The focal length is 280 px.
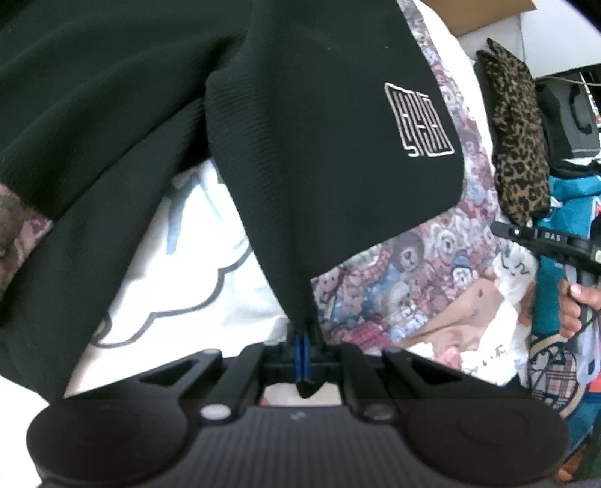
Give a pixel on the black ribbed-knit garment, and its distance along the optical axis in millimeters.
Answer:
[301, 150], 149 millimeters

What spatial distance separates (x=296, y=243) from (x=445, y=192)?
19.1cm

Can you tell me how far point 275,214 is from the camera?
128 millimetres

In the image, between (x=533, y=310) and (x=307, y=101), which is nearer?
(x=307, y=101)

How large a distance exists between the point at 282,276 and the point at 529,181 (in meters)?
0.402

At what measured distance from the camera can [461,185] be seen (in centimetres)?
26.7

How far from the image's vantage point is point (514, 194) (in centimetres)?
30.5

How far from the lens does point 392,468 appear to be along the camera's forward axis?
0.132 feet

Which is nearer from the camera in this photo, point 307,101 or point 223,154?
point 223,154

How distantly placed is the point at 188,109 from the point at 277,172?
0.060m

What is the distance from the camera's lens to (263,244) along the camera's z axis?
12.6 centimetres

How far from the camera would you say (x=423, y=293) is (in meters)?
0.219

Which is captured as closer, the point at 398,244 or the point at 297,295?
the point at 297,295

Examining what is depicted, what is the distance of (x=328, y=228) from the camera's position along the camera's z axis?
0.161 meters

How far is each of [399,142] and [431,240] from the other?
9.1 cm

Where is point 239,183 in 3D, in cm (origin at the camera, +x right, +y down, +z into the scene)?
(-2.7, -3.8, 12.4)

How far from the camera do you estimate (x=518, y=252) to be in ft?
1.064

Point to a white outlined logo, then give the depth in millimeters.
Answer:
(419, 120), 227 millimeters

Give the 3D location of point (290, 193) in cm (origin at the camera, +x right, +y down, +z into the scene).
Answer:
(-0.4, -3.7, 14.2)
